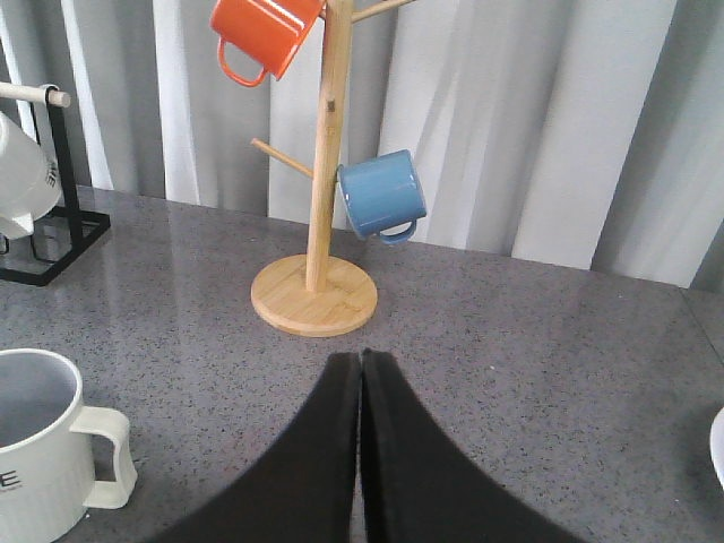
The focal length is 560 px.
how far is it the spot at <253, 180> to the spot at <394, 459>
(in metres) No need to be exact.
0.69 metres
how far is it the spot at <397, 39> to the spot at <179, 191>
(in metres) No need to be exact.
0.34 metres
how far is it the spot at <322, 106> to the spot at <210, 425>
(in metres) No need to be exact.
0.27 metres
